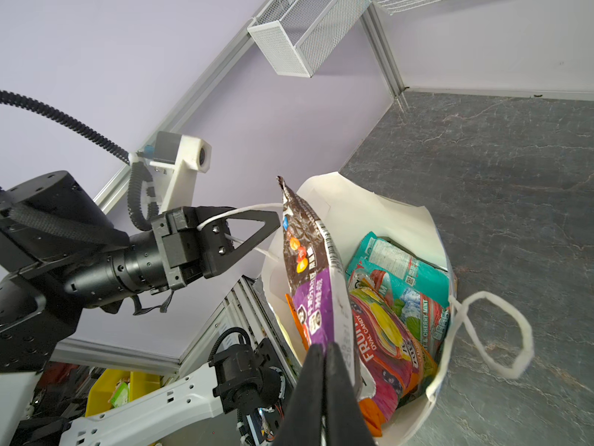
Along the optical axis, pixel 218,125 is offset behind pixel 325,192 by 0.266m.
Along the optical axis, pixel 254,343 is offset behind pixel 428,330 by 0.316m.
Along the optical axis, pixel 346,109 is offset behind pixel 442,175 by 0.192m.
The distance between the lens and pixel 393,47 is 0.659m.
In the real scene, pixel 325,192 and pixel 218,125 are separated by 0.378m, point to point.
